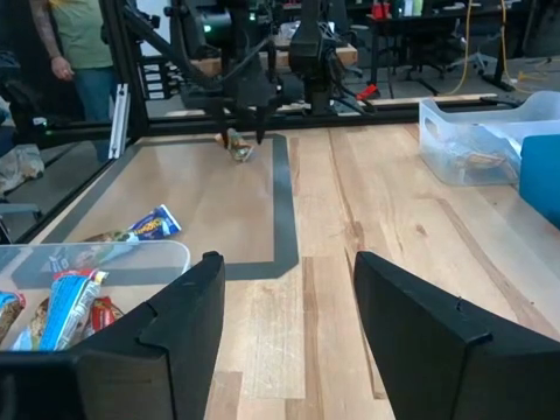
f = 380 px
How far sideways must you move the gripper to be aligned with the teal bin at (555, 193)?
=> 285 mm to the right.
What's the camera's distance to the teal bin?
=> 378 mm.
